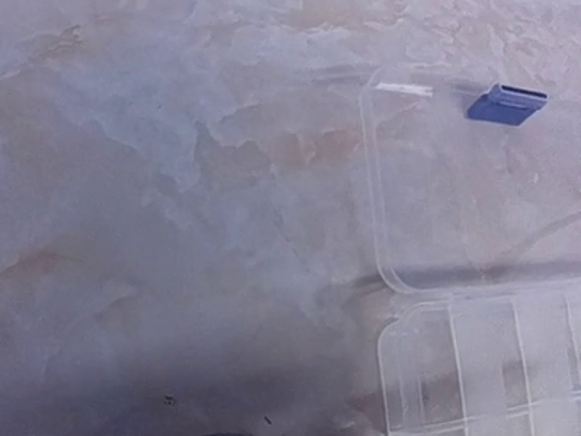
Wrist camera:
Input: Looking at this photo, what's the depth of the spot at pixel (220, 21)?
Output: 6.5 inches
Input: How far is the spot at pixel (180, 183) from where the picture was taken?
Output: 5.5 inches
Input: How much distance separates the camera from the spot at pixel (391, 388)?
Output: 5.2 inches
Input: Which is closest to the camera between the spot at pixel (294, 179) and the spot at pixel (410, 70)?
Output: the spot at pixel (294, 179)
